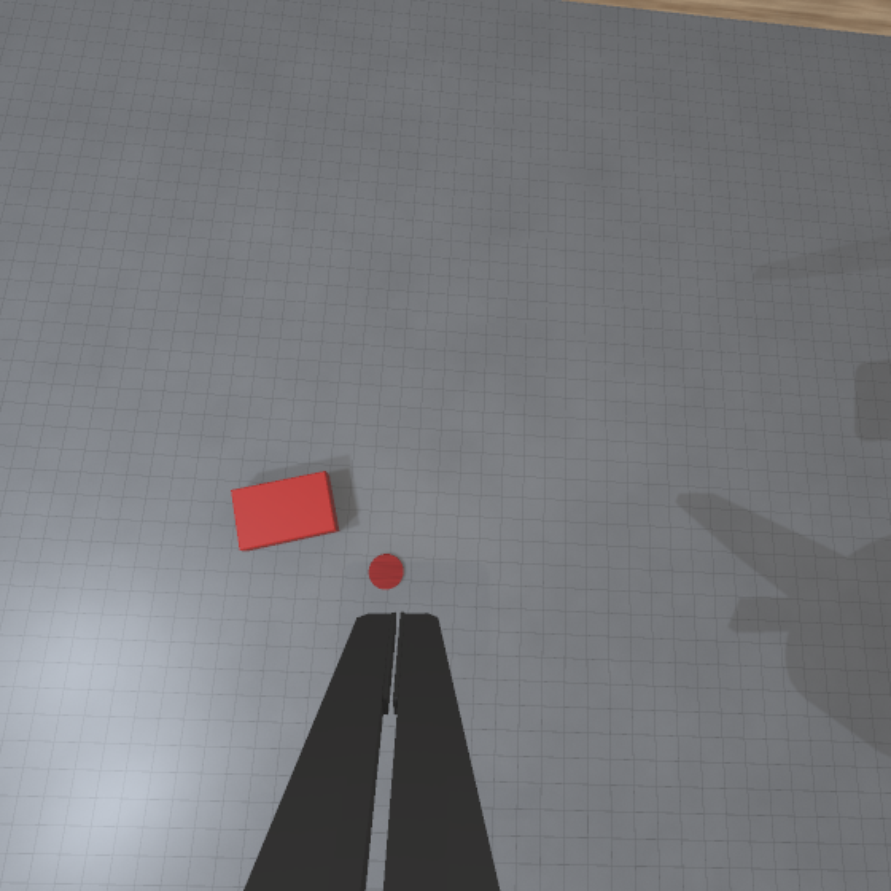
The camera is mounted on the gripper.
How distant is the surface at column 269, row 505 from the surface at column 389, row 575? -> 7.7 centimetres.
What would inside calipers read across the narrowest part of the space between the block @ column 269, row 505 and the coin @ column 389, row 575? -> 2.6 centimetres.
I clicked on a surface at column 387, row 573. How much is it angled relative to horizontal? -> 0 degrees.
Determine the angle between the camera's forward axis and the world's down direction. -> 12 degrees.
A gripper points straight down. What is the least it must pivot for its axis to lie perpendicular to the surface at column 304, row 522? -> 0 degrees.
